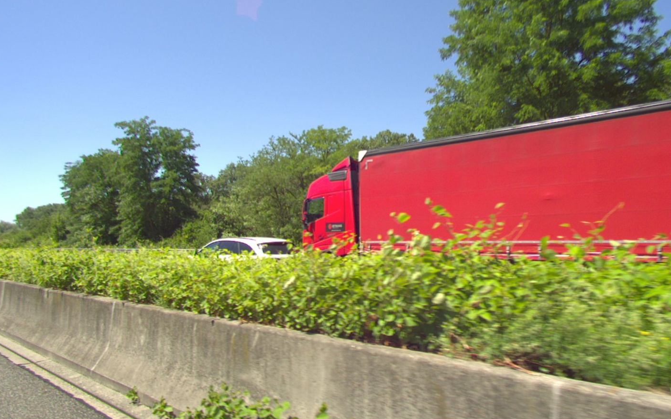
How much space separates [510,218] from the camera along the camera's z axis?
10.5ft

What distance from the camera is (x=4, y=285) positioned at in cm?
897

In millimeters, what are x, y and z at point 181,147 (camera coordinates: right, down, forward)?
(-17959, -6988, 57816)

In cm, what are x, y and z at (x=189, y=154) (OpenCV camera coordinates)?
(-1821, -670, 6161)

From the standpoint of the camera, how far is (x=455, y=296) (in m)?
2.71

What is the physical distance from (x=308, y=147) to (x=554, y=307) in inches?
1786

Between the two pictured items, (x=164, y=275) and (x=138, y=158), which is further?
(x=138, y=158)

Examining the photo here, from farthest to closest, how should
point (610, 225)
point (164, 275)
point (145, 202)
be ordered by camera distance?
point (145, 202) > point (164, 275) > point (610, 225)

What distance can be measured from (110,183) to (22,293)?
64844 millimetres

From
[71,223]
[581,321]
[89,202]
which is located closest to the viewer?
[581,321]

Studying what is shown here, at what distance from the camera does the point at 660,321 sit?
2289mm

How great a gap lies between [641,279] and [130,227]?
6497 centimetres

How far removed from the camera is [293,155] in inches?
1753

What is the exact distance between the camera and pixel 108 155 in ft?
193

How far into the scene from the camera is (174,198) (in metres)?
66.3

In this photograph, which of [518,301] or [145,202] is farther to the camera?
[145,202]

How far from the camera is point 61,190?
73657 millimetres

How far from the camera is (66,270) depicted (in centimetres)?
679

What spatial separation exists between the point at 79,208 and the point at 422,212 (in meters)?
69.9

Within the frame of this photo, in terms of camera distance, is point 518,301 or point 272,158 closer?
point 518,301

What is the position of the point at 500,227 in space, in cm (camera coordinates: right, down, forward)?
(114, 12, 325)

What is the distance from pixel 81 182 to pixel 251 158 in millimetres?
32261

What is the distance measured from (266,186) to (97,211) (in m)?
33.9
